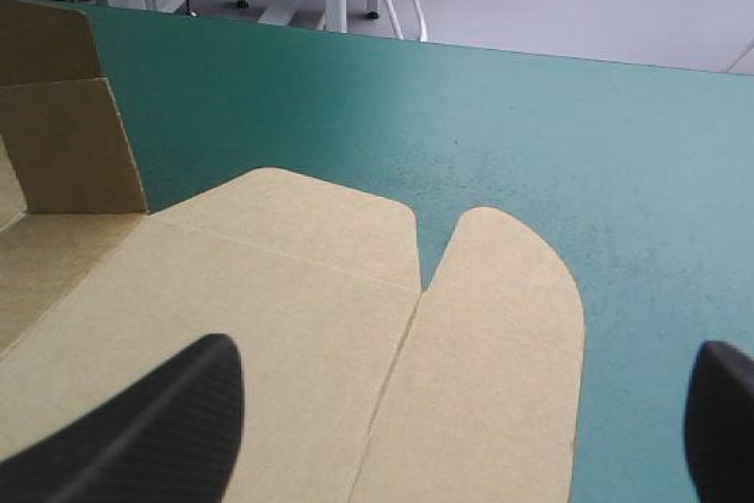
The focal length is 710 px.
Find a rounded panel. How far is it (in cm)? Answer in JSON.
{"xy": [474, 377], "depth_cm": 38.4}
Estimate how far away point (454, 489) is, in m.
0.327
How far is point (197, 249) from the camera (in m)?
0.453
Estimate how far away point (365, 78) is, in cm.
68.9
